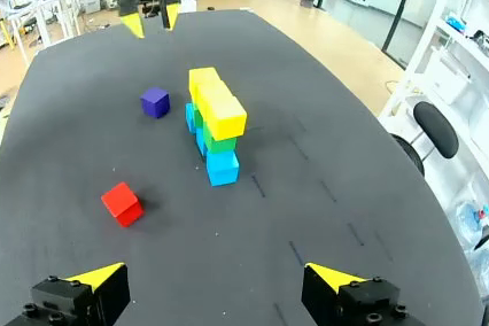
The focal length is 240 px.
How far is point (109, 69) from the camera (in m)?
0.41
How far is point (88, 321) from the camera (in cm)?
6.2
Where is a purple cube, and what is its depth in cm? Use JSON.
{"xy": [154, 101], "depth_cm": 31.3}
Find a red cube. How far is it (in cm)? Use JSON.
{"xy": [123, 204], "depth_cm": 22.5}
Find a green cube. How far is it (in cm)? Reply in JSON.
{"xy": [225, 145], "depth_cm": 25.3}
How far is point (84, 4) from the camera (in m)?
2.39
